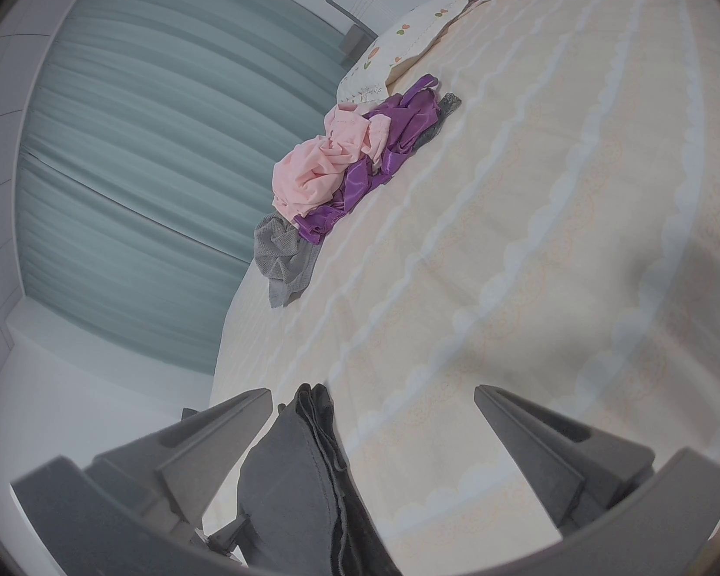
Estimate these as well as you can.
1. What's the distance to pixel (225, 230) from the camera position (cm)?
About 145.6 cm.
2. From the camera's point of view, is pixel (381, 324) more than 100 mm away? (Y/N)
Y
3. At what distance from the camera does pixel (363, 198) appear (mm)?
About 332 mm from the camera.
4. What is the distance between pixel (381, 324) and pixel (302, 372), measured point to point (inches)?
It comes to 5.9 in.
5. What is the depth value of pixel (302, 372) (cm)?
Approximately 28.5 cm.
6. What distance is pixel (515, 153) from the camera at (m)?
0.141 m or so.
